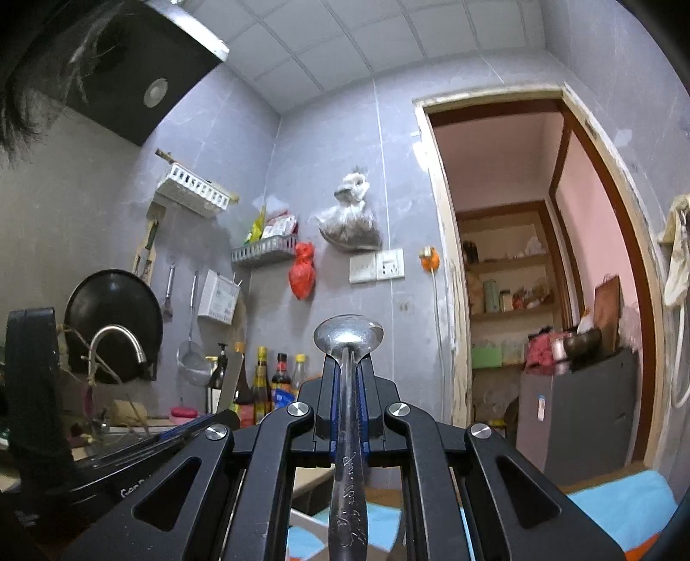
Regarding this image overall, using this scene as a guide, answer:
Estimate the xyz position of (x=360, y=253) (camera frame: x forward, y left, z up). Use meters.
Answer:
(0.821, -0.055, 0.110)

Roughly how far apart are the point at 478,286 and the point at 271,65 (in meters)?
2.004

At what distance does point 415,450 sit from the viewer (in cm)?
6.2

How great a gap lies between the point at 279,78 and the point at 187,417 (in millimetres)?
1591

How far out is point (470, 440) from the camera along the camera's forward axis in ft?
0.206

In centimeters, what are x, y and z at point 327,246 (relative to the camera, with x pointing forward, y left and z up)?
(89.8, 5.2, 14.4)

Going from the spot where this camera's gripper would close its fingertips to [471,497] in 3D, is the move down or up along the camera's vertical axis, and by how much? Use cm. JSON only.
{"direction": "down", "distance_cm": 2.3}

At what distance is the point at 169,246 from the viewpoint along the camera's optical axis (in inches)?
28.43

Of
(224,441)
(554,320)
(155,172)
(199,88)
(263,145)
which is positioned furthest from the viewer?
(554,320)

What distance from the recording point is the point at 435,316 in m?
0.678

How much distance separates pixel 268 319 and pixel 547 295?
74.84 inches

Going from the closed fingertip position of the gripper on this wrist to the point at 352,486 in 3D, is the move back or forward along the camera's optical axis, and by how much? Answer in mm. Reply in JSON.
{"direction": "back", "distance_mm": 66}

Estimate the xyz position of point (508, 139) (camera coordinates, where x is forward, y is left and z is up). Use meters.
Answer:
(1.354, -1.146, 1.030)

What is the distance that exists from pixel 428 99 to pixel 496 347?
1557 mm

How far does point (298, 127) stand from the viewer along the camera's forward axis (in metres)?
1.203

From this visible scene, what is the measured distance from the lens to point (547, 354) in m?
1.173

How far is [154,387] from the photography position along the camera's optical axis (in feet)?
1.987

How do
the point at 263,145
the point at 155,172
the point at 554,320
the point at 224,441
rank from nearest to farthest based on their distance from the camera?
the point at 224,441, the point at 155,172, the point at 263,145, the point at 554,320

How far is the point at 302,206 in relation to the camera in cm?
101.1

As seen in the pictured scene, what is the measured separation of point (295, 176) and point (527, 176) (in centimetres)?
188.5

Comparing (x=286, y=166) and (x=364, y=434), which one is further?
(x=286, y=166)

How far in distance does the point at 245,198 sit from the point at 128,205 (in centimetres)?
54.6

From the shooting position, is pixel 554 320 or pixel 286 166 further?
pixel 554 320

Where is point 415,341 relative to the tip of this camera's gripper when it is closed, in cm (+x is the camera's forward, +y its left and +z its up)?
(55.4, -19.4, -10.7)

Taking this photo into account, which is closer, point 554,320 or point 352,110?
point 352,110

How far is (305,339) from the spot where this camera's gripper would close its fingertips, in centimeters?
73.6

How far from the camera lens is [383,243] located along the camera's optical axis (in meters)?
0.803
